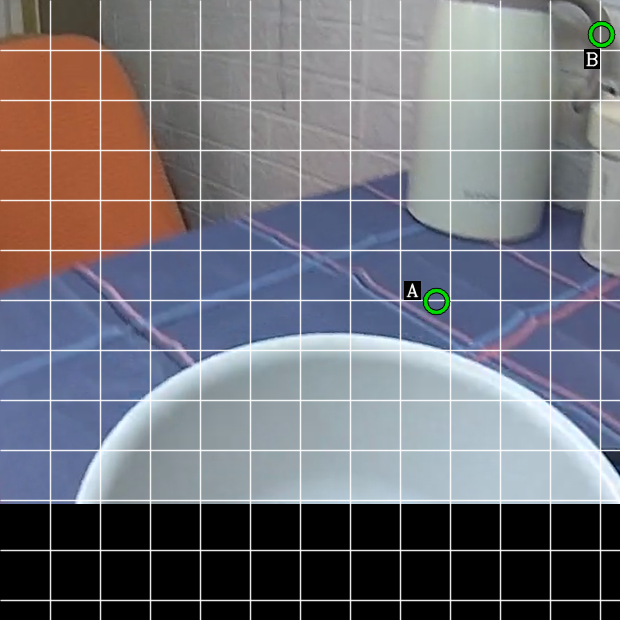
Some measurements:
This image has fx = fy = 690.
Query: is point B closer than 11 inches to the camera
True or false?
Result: false
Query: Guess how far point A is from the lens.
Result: around 19.2 inches
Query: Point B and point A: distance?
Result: around 11.5 inches
